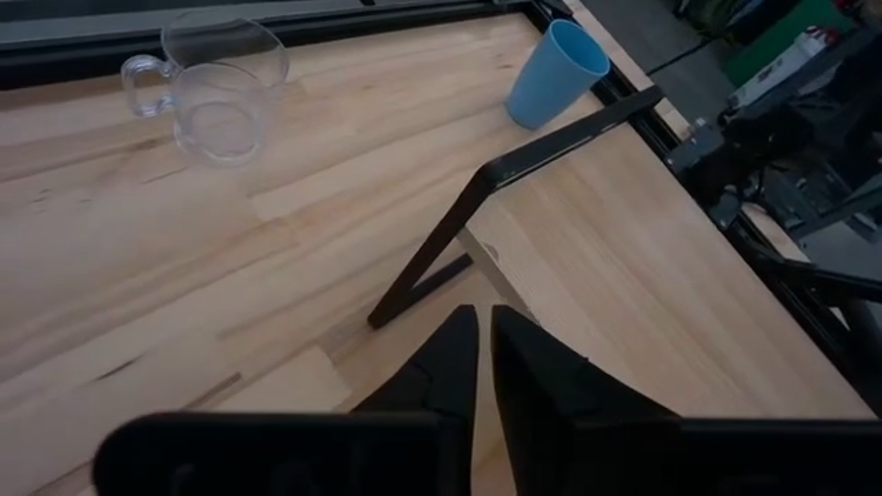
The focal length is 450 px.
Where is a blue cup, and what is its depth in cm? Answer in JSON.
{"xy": [568, 64], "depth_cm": 44.7}
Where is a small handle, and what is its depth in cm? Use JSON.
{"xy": [139, 64], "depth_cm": 25.5}
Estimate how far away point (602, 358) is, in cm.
21.2
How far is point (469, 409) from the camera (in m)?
0.064
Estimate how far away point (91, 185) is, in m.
0.283
